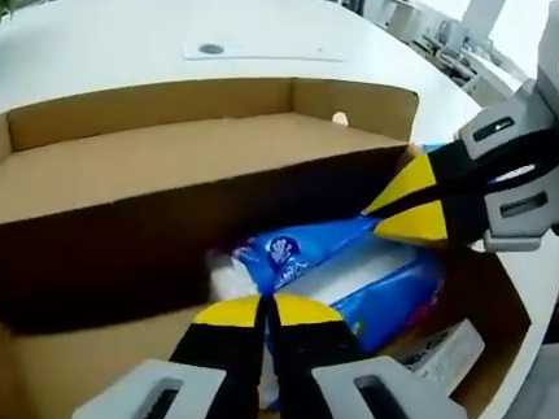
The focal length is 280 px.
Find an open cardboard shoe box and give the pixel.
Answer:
[40,383]

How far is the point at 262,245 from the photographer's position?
0.449 feet

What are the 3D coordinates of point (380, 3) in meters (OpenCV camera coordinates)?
(1.566, -2.986, 3.014)

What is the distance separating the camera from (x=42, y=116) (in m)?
0.157

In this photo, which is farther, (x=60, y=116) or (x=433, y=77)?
(x=433, y=77)

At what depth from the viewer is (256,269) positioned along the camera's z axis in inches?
5.19

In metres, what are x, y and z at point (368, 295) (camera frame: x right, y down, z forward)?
(0.046, 0.045, 0.132)

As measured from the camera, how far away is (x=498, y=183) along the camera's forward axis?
0.336ft

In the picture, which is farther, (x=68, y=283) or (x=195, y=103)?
(x=195, y=103)

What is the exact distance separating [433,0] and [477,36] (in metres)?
1.107

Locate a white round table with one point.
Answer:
[170,26]

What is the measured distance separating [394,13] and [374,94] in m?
4.891

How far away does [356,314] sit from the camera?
0.129 metres

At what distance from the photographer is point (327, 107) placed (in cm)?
23.5

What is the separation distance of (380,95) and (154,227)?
17.8 cm

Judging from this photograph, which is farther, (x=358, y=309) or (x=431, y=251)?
(x=431, y=251)

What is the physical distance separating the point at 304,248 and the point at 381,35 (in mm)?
848

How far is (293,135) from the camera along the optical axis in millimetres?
181

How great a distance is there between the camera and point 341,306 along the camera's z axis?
12.8cm
